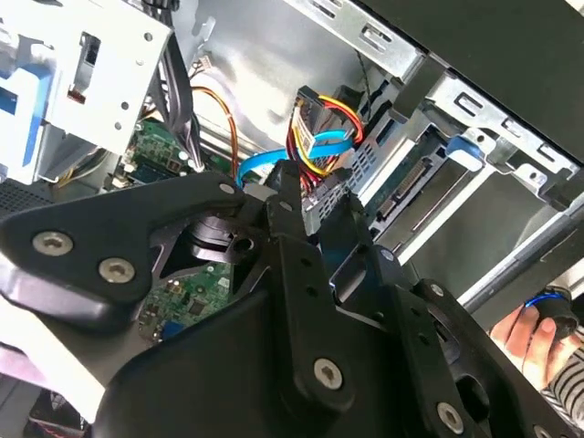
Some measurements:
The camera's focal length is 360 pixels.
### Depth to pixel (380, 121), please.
around 22.0 centimeters

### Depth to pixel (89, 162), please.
around 31.5 centimeters

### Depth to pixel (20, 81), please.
around 13.6 centimeters

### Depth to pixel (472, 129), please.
around 15.9 centimeters

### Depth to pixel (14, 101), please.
around 14.2 centimeters

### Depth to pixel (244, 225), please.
around 10.9 centimeters

